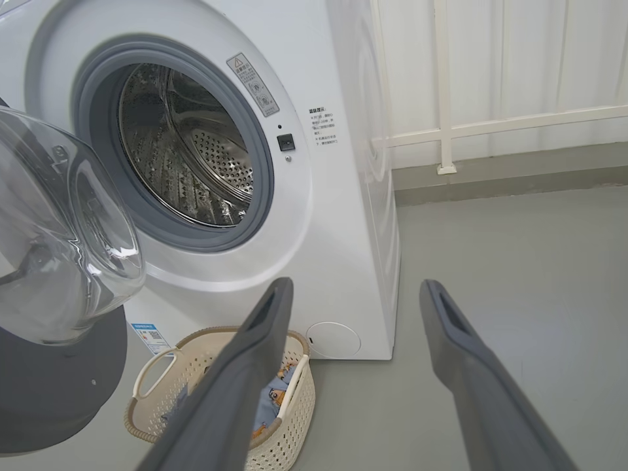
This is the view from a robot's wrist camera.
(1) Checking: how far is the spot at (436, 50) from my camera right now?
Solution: about 102.5 cm
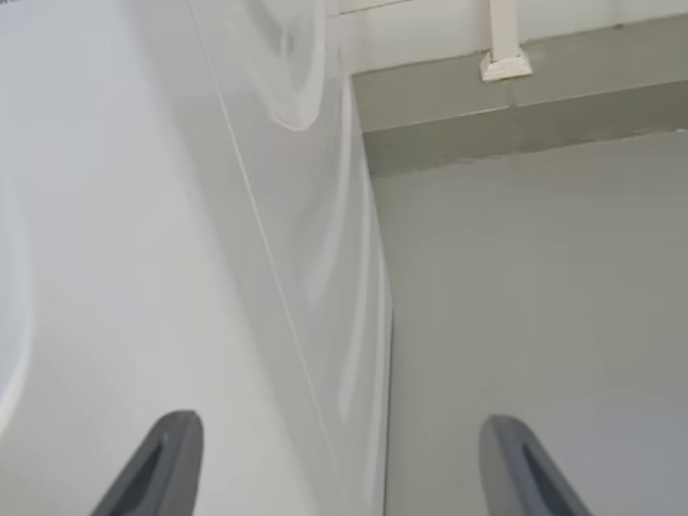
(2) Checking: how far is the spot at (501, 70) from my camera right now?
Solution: about 104.3 cm
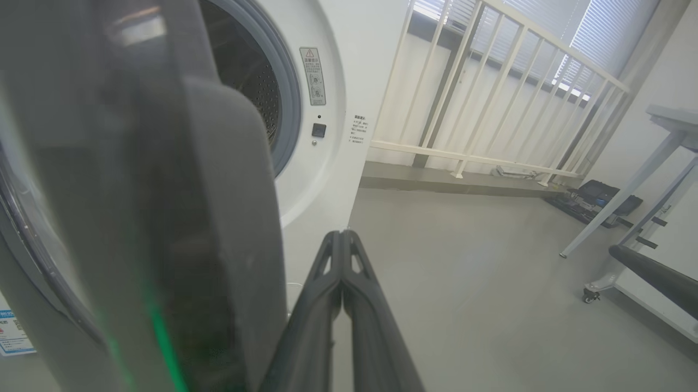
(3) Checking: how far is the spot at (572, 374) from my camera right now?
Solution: about 67.3 cm
